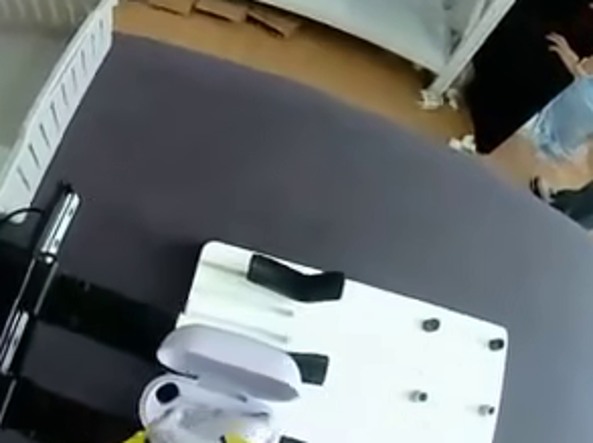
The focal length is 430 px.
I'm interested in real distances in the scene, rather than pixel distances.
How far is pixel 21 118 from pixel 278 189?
0.24 meters

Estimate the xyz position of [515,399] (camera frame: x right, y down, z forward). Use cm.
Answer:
(22.2, 15.8, 35.2)

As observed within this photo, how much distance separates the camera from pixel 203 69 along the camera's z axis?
38.9cm

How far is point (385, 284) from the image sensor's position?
0.35 meters

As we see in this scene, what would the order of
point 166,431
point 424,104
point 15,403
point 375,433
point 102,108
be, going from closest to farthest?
point 166,431 < point 15,403 < point 375,433 < point 102,108 < point 424,104

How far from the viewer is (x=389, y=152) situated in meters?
0.41

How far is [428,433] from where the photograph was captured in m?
0.31

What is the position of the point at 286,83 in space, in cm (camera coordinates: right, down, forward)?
(-0.5, -13.5, 40.7)

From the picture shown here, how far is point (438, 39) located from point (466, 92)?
0.816 ft

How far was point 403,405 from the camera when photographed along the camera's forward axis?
315 millimetres

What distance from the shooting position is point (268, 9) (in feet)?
4.74

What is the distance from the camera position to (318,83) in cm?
139.5

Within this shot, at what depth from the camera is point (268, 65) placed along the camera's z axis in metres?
1.37

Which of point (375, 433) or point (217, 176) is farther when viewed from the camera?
point (217, 176)

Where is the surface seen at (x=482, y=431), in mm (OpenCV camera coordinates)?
(178, 176, 327)

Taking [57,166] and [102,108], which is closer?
[57,166]

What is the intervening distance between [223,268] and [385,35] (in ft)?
4.28

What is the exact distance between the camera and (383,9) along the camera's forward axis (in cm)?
141.9

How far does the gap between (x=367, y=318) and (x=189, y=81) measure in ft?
0.86

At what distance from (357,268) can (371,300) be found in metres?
0.03

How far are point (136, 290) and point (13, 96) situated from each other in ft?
0.76

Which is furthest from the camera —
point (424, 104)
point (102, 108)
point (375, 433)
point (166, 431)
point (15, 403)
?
point (424, 104)

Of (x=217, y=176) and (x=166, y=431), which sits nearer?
(x=166, y=431)
